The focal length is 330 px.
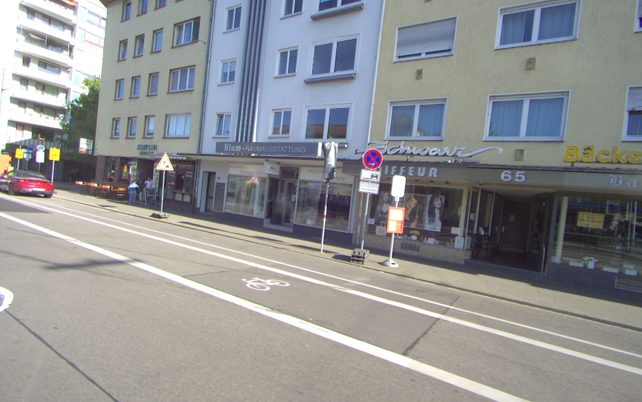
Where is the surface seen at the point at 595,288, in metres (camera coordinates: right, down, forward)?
(7.77, 2.14, 9.40)

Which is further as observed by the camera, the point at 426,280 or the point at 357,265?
the point at 357,265

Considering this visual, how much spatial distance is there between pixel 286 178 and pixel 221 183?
378cm

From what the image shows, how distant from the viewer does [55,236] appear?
811 cm

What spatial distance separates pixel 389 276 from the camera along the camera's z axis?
8570 mm

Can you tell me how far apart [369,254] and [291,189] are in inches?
356

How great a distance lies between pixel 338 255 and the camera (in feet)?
35.3

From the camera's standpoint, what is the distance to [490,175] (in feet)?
31.3

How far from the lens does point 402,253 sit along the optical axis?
12335 mm

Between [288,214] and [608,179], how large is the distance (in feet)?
46.5

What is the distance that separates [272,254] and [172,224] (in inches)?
265

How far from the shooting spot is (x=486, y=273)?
33.4ft

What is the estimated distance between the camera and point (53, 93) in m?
44.1

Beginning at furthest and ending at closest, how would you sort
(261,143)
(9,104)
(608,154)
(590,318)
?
1. (9,104)
2. (261,143)
3. (608,154)
4. (590,318)

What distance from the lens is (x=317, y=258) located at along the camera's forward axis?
32.9 feet

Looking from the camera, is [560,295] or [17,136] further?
[17,136]

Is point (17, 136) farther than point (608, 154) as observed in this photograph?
Yes

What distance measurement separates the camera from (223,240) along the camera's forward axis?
1127 cm

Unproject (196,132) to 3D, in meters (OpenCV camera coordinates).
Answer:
(-7.29, -4.29, 19.01)

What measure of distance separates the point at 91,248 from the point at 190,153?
1270 centimetres

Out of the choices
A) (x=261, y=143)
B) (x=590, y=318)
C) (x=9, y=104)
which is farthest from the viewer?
(x=9, y=104)

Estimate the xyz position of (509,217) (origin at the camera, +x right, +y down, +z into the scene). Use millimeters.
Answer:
(9180, 350, 16181)

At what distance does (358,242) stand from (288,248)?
3361 mm
